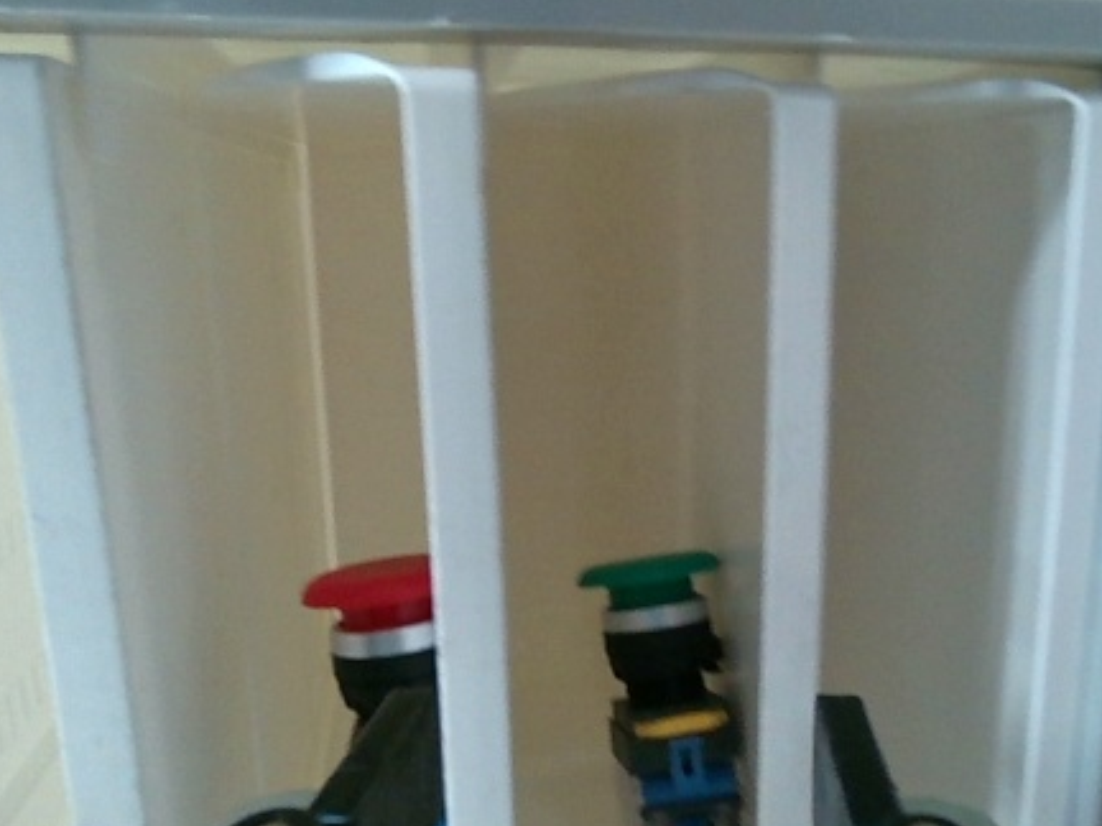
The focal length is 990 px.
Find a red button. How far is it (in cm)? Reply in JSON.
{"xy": [378, 595], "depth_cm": 24.5}
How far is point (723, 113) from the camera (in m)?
0.211
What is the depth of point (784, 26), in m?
0.175
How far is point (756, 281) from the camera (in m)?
0.209
